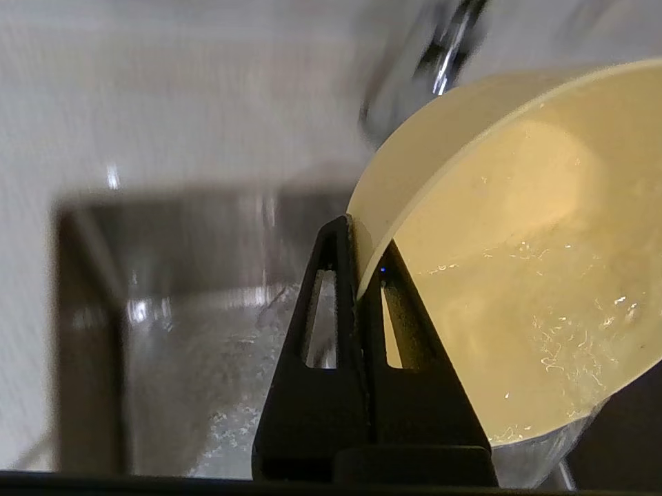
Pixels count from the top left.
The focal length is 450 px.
Please report the distance between the lens and the spot at column 346, row 79. In centimetres, please. -> Estimated at 40.9 centimetres.
Which one's nearer, the spot at column 20, row 44 or the spot at column 623, row 138? -> The spot at column 623, row 138 is closer.
Distance of the spot at column 360, row 45 from the lens (centimetres)? -> Approximately 40.4 centimetres.
Work out how far the spot at column 54, row 240 is from the camera's viewpoint. In centimetres, please. -> Maybe 27.7 centimetres.
